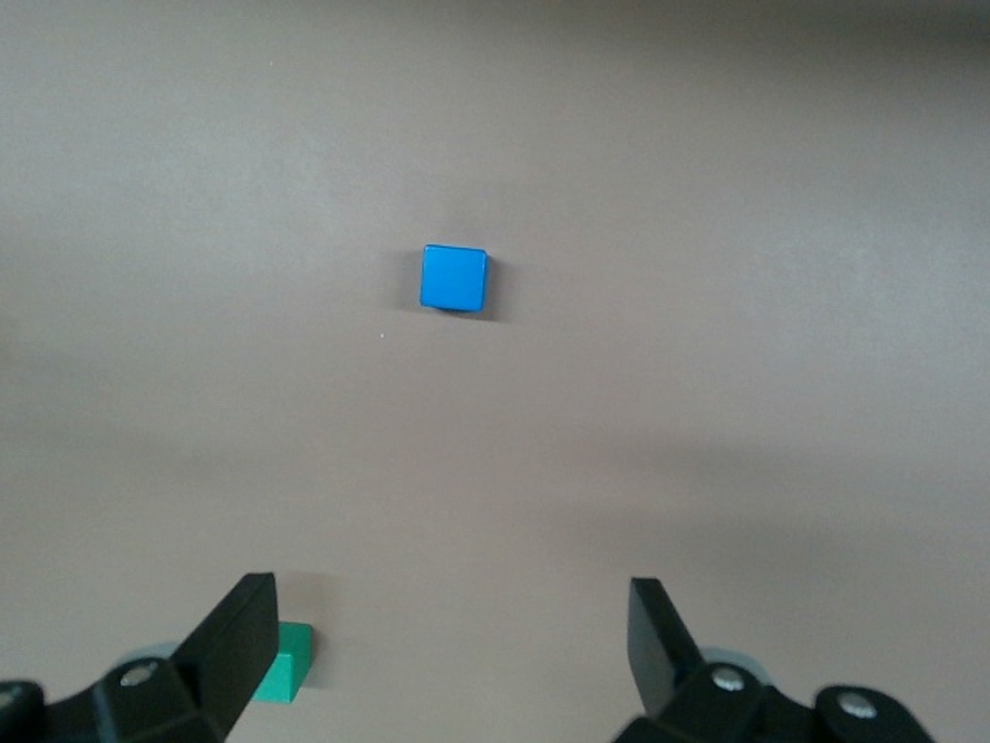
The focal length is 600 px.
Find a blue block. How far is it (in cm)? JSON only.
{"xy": [455, 271], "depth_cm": 47.9}
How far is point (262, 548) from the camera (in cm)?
56.5
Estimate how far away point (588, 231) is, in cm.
52.1
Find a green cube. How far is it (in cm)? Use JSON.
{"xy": [280, 684], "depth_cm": 53.1}
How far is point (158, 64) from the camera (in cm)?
50.8
